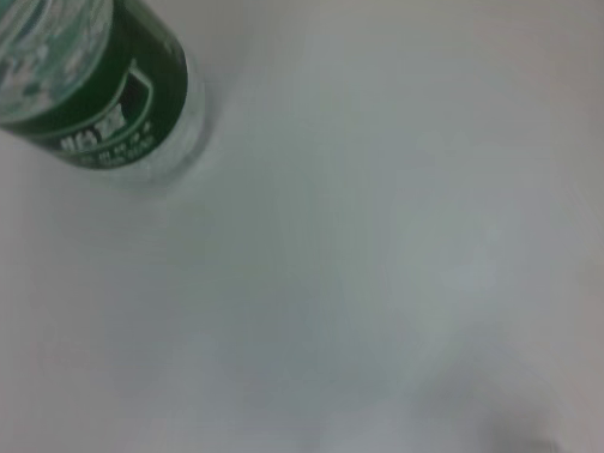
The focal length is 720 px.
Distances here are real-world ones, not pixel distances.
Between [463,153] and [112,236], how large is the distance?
13.6cm

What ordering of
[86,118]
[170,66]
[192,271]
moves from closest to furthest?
[86,118], [170,66], [192,271]

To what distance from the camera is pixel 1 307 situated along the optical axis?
28.8 centimetres

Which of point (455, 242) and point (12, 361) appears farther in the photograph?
point (12, 361)

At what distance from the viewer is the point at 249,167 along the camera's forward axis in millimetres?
275

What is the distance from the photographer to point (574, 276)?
9.48 inches

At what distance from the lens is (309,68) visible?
0.908ft

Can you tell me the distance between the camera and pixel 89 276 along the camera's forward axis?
0.926 ft

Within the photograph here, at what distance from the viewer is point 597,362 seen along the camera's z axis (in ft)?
0.77

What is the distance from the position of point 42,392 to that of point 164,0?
16.0 centimetres

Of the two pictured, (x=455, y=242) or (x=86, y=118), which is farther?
(x=455, y=242)

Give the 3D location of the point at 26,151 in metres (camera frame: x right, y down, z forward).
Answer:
(-0.110, -0.030, 0.298)

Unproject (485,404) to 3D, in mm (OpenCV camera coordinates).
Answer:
(61, 60, 240)

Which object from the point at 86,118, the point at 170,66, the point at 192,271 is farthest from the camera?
the point at 192,271

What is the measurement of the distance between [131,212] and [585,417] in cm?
17.8

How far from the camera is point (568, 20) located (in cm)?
25.7

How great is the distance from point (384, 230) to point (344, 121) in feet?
0.14

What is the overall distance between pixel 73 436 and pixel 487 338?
15.5cm

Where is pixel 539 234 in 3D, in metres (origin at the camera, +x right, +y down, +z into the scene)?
(0.081, 0.003, 0.246)

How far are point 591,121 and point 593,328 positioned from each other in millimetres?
71

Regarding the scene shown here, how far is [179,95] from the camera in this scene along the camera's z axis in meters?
0.25

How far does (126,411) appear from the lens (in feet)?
0.88

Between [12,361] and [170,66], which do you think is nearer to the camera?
[170,66]
